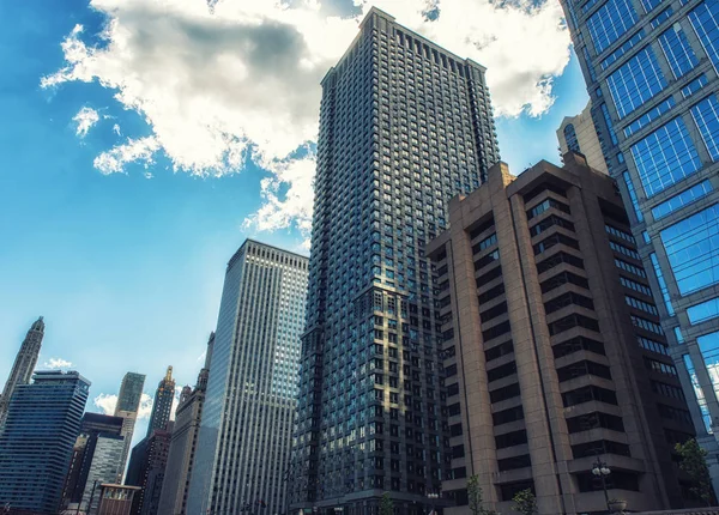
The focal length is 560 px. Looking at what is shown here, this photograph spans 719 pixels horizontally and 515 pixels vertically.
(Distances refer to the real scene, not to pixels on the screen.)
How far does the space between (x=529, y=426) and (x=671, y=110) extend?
45989 millimetres

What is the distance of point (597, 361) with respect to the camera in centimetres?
7444

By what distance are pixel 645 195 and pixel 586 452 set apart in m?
34.4

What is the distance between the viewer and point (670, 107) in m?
74.4

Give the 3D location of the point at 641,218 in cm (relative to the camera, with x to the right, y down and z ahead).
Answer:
(3849, -531, 7625)

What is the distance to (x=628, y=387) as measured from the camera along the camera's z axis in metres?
72.4

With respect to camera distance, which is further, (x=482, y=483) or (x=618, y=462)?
(x=482, y=483)

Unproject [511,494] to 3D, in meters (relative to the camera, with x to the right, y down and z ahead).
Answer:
(20.71, 32.33, 76.38)

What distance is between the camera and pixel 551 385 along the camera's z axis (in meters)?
75.0

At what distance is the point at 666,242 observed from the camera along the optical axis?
7019cm

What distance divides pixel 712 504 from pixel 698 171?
126 ft

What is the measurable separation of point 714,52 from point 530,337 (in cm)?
4366

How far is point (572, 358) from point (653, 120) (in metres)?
34.3

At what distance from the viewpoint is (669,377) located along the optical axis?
78.8 meters

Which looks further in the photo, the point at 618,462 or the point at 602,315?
the point at 602,315

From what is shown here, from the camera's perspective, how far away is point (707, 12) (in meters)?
71.9

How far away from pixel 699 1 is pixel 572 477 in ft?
208

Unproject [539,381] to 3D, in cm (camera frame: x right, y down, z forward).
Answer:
(2458, 1690, 7619)

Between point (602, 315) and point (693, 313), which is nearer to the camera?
point (693, 313)

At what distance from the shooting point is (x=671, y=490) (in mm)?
68000

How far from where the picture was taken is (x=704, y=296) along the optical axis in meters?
64.4
